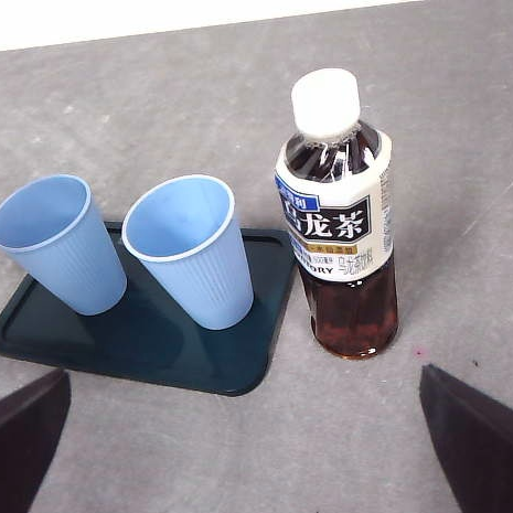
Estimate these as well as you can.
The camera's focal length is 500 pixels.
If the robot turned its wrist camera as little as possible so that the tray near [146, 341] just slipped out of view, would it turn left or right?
Right
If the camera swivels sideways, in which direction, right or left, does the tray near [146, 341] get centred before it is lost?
Left
